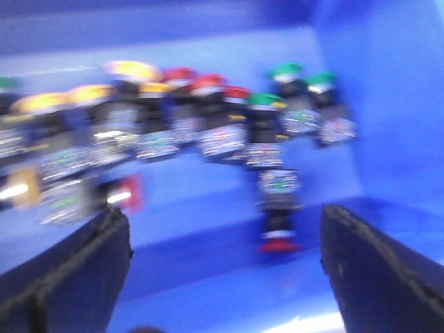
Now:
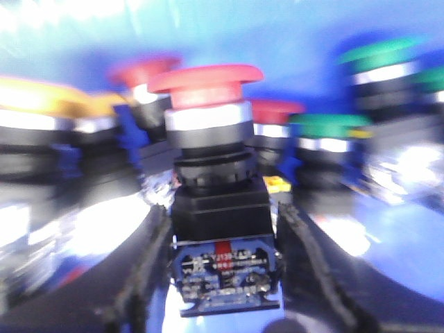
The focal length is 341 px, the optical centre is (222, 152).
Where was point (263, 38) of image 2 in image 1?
[230, 64]
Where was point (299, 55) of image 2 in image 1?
[247, 73]
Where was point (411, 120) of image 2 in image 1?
[299, 97]
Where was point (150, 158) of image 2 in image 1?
[176, 110]
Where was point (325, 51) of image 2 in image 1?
[260, 72]
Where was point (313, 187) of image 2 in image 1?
[256, 128]
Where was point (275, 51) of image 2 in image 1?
[235, 70]
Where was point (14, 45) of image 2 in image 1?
[106, 60]
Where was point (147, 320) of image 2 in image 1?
on the gripper
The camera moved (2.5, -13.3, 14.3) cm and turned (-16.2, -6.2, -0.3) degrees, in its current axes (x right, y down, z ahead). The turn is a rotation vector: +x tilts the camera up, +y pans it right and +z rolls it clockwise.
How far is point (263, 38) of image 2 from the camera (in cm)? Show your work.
In image 1: (230, 64)
Lens distortion: small
Corrected for the turn = (230, 64) rotated by (16.2, 6.2, 0.3) degrees = (272, -52)
Shift in y = -52 - 38 = -90 px
Pixels from centre = -52 - 152 = -204 px
Depth = (focal length * move down - pixels from centre * move ahead) / shift = (341 * (-13.3) - (-204) * 14.3) / (-90) = (-4535.3 - (-2917.2)) / (-90) = -1618.1 / (-90) = 18.0 cm
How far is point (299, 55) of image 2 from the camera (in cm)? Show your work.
In image 1: (247, 73)
Lens distortion: small
Corrected for the turn = (247, 73) rotated by (16.2, 6.2, 0.3) degrees = (291, -41)
Shift in y = -41 - 55 = -96 px
Pixels from centre = -41 - 152 = -193 px
Depth = (focal length * move down - pixels from centre * move ahead) / shift = (341 * (-13.3) - (-193) * 14.3) / (-96) = (-4535.3 - (-2759.9)) / (-96) = -1775.4 / (-96) = 18.5 cm
